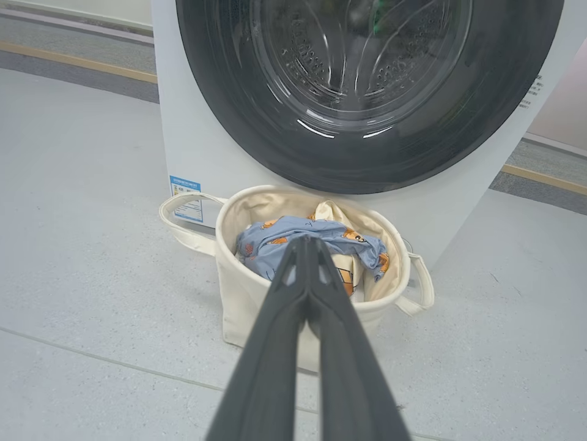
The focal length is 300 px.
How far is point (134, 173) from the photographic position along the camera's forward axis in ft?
3.018

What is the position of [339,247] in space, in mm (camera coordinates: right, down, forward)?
(81, 47, 526)

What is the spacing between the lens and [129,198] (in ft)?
2.730

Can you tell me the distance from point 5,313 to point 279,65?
644 millimetres

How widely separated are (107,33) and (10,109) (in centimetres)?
57.9

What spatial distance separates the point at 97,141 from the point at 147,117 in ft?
0.753

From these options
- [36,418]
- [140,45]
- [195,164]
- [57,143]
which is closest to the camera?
[36,418]

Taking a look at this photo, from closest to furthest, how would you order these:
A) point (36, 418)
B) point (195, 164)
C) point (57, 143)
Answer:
1. point (36, 418)
2. point (195, 164)
3. point (57, 143)

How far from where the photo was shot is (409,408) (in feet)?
1.677

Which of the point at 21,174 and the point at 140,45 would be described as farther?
the point at 140,45

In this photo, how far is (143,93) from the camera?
49.56 inches

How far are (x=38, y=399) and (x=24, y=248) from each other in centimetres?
35.0

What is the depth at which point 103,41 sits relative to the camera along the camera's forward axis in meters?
1.351

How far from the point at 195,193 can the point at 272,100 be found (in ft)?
0.839

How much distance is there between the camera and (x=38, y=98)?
1.162 meters

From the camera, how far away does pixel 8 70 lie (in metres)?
1.308

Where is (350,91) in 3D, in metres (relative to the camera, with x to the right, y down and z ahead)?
(0.093, -0.209, 0.480)

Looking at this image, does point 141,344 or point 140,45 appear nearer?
point 141,344

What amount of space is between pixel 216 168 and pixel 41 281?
40.5 cm

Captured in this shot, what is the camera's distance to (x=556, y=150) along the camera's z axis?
1.293 meters

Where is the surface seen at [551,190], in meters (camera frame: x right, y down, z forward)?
(1.065, -0.124, 1.144)

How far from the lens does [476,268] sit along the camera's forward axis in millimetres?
814

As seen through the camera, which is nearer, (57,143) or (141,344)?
(141,344)
